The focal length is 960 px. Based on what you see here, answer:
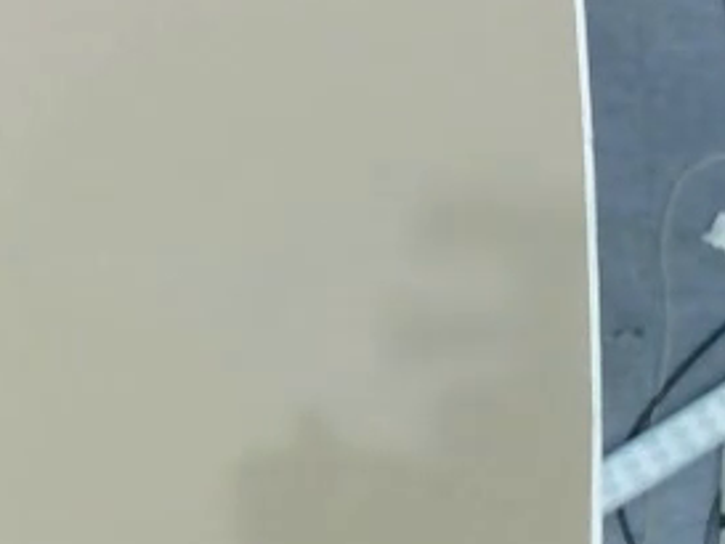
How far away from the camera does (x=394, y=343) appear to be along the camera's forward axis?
0.305 m

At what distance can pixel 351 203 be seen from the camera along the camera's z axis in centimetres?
30.6

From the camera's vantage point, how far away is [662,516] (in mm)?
1146

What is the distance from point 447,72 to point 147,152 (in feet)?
0.328

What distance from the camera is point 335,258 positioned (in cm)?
30.6

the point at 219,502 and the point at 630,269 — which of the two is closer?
the point at 219,502

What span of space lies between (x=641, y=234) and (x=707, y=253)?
0.292 feet

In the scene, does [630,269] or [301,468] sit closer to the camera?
[301,468]

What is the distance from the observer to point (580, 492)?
0.301m

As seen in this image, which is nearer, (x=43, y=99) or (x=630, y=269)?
(x=43, y=99)

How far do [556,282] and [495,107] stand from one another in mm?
59

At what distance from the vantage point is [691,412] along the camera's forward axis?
1147 millimetres

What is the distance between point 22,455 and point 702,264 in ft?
3.288

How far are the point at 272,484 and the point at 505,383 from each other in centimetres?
8.2

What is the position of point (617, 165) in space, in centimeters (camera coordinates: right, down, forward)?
(31.3, -13.5, 116.1)

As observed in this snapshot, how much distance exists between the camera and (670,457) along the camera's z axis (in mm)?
1148

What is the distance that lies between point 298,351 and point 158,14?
12.1 centimetres

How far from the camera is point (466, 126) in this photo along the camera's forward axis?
1.003 ft

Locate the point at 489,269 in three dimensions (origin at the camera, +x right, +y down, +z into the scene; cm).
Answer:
(4.0, -0.1, 30.5)

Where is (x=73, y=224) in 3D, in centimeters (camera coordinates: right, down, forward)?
(-9.5, -1.7, 30.8)

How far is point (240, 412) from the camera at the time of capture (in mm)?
306
